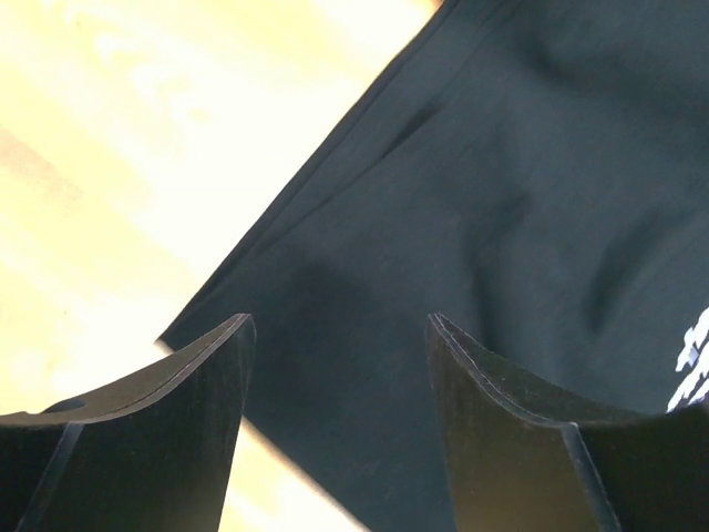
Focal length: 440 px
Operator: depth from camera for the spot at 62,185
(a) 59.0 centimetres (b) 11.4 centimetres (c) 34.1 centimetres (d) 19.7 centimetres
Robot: d
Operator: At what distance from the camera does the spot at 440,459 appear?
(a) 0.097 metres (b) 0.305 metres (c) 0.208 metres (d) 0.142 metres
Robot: c
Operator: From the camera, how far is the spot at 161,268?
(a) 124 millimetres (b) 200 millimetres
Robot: b
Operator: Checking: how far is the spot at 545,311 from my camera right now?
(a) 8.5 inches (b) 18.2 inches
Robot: a
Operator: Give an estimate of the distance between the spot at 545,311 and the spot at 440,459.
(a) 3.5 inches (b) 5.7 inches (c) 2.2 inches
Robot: a
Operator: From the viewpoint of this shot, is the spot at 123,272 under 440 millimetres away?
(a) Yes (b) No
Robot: a
